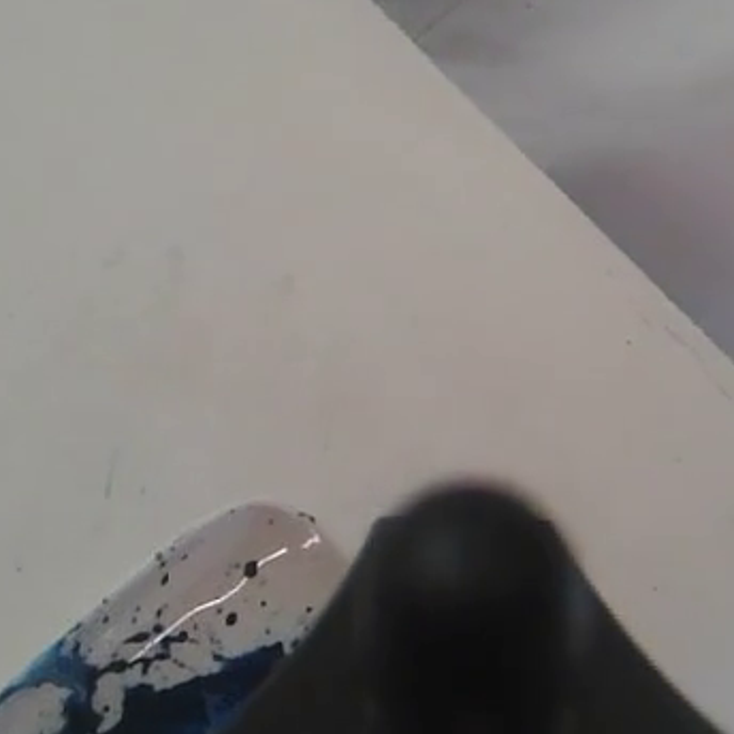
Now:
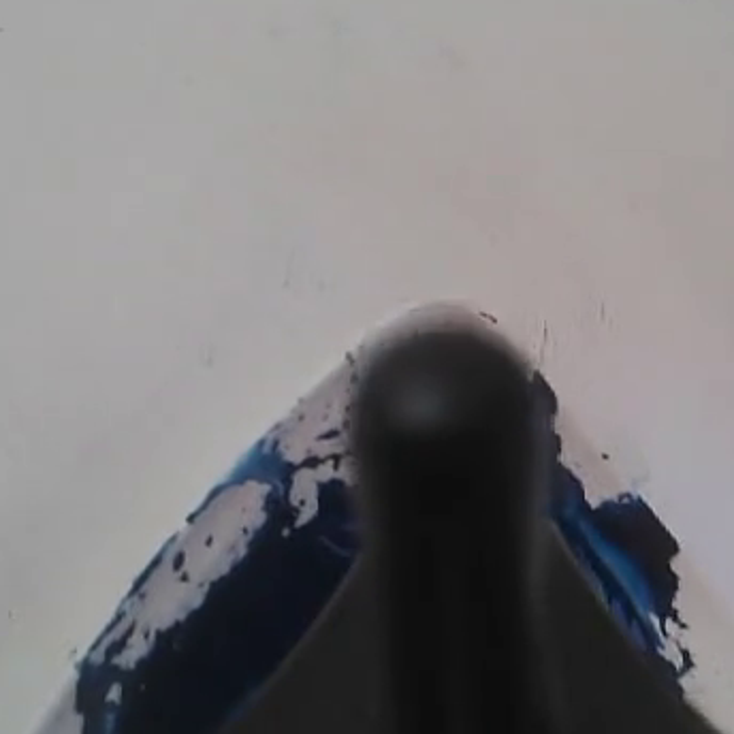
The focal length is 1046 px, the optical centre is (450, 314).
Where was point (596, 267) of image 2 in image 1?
[425, 473]
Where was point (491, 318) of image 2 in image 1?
[310, 518]
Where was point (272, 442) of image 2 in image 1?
[72, 644]
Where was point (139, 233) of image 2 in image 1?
out of view
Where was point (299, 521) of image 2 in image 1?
[102, 728]
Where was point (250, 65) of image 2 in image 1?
[83, 287]
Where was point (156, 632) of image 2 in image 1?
out of view
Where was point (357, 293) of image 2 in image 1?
[178, 497]
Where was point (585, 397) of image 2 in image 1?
hidden
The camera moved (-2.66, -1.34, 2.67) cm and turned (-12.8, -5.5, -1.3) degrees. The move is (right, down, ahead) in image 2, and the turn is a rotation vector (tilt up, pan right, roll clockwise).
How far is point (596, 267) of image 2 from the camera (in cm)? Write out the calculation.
In image 1: (425, 473)
Lens distortion: small
Corrected for the turn = (425, 473) rotated by (12.8, 5.5, 1.3) degrees = (525, 238)
Disparity in x = 525 - 596 = -71 px
Pixels from centre = 525 - 450 = 75 px
Depth = (focal length * move right - pixels from centre * move ahead) / disparity = (1046 * (-2.66) - 75 * 2.67) / (-71) = (-2782.36 - 200.25) / (-71) = -2982.61 / (-71) = 42.0 cm
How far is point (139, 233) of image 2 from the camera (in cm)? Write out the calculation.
In image 1: out of view, so can't triangulate
Depth: about 28.5 cm
